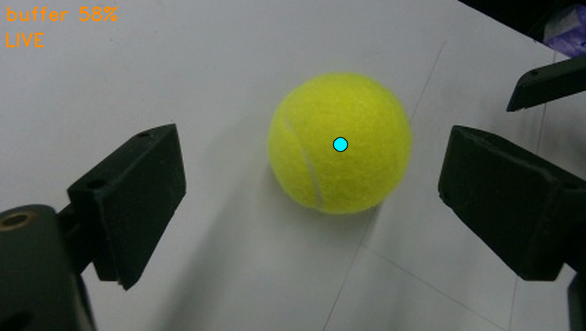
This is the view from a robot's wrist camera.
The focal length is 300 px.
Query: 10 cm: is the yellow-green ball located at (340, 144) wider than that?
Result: No
